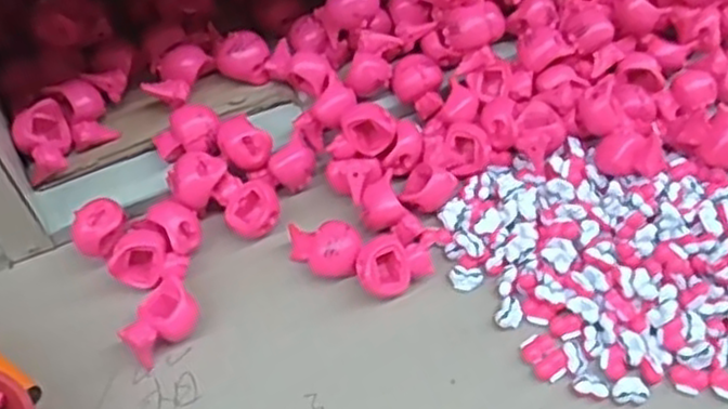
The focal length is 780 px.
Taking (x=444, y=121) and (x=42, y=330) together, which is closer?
(x=42, y=330)

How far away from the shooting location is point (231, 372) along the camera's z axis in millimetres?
328

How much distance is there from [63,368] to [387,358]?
5.39 inches

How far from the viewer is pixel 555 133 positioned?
1.198 ft

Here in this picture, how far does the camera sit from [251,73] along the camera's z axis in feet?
1.25

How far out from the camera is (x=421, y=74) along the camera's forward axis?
38.2 centimetres

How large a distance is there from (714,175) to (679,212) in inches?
1.32

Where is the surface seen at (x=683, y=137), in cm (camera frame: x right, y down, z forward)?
(14.7, -3.1, 35.8)

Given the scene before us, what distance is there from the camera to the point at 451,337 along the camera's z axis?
336 mm

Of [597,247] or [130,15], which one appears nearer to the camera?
[597,247]

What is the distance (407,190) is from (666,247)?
0.12 m

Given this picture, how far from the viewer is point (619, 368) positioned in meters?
0.32

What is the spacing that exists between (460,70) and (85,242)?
0.639 feet

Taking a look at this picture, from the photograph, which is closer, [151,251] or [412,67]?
[151,251]

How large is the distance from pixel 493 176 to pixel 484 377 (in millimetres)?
99

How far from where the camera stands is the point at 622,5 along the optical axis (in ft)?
1.31

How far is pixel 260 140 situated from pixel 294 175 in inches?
0.96

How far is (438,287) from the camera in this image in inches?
13.75

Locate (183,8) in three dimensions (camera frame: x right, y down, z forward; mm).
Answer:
(-88, -96, 382)

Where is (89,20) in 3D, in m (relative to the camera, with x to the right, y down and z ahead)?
(-0.133, -0.090, 0.378)

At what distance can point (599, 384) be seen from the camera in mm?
319
